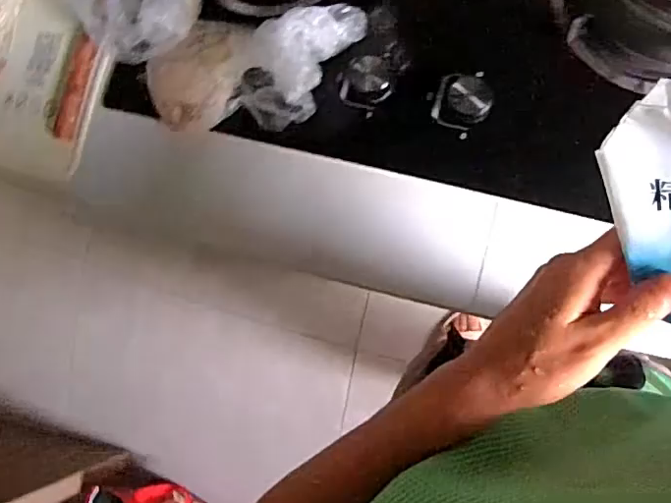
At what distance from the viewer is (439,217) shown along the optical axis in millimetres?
546

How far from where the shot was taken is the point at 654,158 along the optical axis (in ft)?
0.717

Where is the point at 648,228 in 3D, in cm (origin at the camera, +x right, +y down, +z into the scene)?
(13.7, -1.0, 24.2)

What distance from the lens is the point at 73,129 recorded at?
25.62 inches

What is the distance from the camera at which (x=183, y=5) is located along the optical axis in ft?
1.843

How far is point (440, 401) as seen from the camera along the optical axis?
0.298 meters

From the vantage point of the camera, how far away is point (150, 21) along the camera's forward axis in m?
0.550

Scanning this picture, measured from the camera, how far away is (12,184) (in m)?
0.725

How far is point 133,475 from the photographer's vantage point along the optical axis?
1.370 meters

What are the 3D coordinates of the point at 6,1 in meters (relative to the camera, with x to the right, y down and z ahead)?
(-0.489, -0.324, 0.708)

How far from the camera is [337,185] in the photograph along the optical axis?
0.581m
